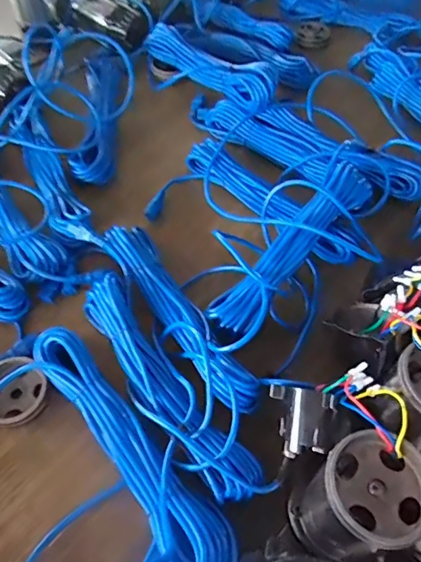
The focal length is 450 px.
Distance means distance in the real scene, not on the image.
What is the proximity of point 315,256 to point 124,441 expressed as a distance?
413 millimetres

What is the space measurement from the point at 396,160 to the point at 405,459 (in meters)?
0.55

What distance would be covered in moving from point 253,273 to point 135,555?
0.38 metres

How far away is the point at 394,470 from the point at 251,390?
194 mm

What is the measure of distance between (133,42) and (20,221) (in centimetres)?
54.5

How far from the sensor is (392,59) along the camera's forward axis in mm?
963

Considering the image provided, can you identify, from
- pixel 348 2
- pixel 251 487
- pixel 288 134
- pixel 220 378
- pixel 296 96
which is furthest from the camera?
pixel 348 2

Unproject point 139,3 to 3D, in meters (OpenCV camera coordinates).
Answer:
(-0.162, -0.637, 1.031)

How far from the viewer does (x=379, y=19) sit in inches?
42.63

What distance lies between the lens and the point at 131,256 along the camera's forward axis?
0.68 meters

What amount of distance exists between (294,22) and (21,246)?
0.96 metres

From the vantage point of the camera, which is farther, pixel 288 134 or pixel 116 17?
pixel 116 17

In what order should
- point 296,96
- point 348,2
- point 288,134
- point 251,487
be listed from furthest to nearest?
point 348,2 → point 296,96 → point 288,134 → point 251,487

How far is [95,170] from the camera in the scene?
0.82m

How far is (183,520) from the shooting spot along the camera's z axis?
48.4cm

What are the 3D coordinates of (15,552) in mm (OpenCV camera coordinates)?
(-226, 315, 519)

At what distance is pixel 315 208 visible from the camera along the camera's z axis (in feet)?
2.28

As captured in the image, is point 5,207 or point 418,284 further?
point 5,207

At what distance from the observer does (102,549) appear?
0.53 m

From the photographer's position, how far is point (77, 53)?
97.1cm

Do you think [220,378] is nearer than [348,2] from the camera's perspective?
Yes

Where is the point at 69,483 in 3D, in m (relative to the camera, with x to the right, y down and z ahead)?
(-0.176, 0.254, 0.561)

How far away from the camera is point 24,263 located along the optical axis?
684mm
